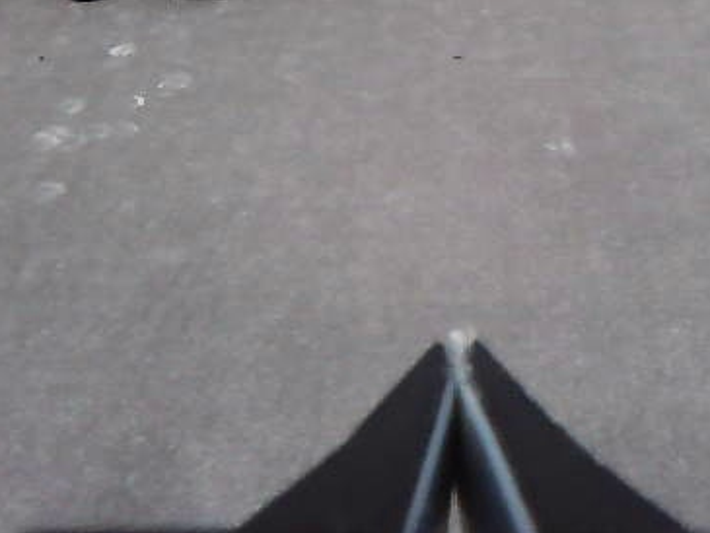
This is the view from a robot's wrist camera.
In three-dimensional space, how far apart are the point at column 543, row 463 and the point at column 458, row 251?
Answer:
0.25 m.
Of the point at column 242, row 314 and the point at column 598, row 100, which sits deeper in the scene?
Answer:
The point at column 598, row 100.
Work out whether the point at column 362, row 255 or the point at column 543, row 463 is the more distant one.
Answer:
The point at column 362, row 255.
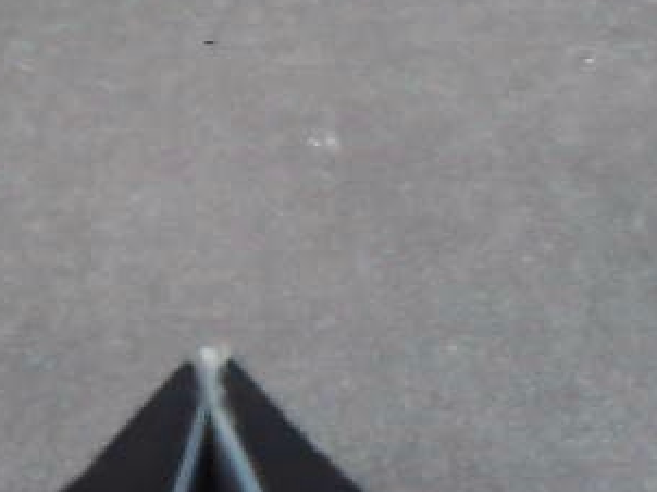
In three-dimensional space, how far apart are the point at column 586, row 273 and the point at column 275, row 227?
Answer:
0.11 m.
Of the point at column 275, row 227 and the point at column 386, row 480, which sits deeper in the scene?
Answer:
The point at column 275, row 227.
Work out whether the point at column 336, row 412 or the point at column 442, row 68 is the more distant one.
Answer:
The point at column 442, row 68.
